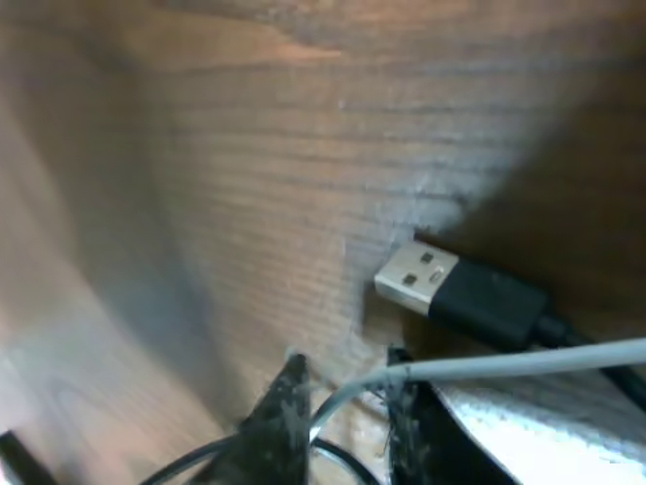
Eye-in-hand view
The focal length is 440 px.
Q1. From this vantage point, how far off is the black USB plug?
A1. 79 millimetres.

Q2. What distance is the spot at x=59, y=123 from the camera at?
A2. 171 millimetres.

